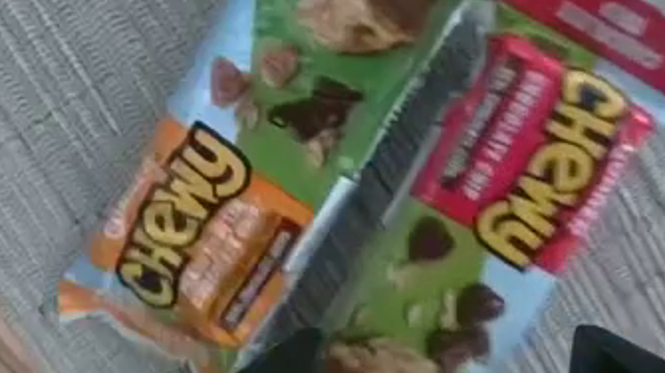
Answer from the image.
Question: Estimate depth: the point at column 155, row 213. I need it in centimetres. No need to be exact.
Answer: 11 centimetres.

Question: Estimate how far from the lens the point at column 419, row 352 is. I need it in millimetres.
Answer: The point at column 419, row 352 sits about 108 millimetres away.

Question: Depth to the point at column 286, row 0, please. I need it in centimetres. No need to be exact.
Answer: 11 centimetres or so.

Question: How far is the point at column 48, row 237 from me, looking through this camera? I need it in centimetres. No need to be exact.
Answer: 13 centimetres.

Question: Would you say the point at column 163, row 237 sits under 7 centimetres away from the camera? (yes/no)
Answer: no

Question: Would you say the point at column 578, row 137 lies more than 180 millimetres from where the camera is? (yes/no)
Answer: no

